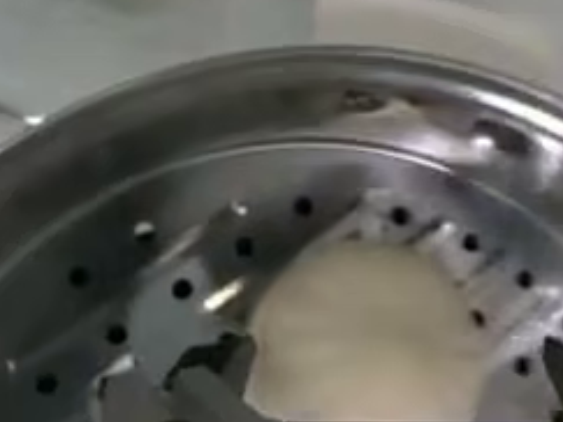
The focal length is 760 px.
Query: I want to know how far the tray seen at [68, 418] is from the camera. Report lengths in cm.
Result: about 26.8 centimetres
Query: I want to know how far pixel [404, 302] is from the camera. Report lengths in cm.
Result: about 26.7 centimetres
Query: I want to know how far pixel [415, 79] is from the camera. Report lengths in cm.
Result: about 21.6 centimetres
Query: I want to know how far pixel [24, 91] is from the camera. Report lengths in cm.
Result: about 40.2 centimetres
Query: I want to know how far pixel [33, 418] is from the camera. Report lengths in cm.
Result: about 26.3 centimetres
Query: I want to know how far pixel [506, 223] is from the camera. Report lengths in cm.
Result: about 25.4 centimetres
